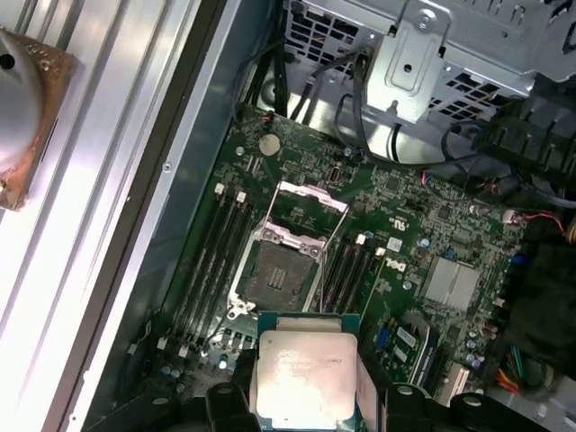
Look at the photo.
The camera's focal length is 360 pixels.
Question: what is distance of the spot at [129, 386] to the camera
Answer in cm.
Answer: 30.9 centimeters.

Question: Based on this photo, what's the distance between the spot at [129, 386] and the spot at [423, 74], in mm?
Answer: 350 millimeters.

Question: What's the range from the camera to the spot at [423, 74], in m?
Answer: 0.258 meters.

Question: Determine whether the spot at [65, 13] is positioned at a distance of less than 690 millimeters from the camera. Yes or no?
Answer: Yes.

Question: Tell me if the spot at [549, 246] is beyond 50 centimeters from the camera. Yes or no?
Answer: No.

